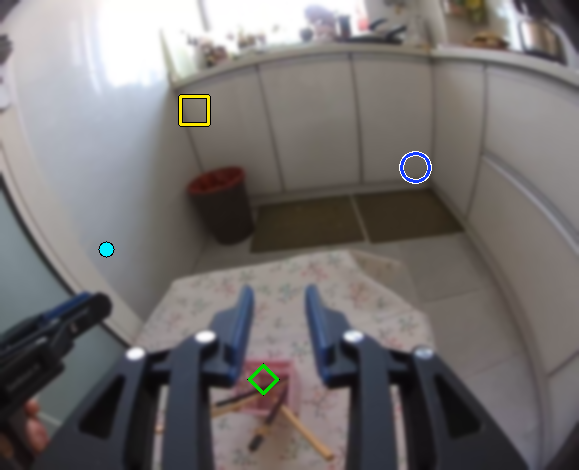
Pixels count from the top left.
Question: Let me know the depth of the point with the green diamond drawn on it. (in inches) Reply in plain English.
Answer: It's roughly 12.2 in from the lens.

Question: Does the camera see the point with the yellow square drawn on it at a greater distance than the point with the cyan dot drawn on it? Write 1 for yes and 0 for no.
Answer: 1

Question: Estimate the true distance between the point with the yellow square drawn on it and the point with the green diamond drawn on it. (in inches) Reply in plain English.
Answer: About 43.0 in, straight-line.

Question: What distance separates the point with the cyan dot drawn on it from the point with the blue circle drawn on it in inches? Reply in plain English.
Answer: 53.4 in or so.

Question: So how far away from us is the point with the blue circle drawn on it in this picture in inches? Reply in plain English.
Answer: 42.0 in from the camera.

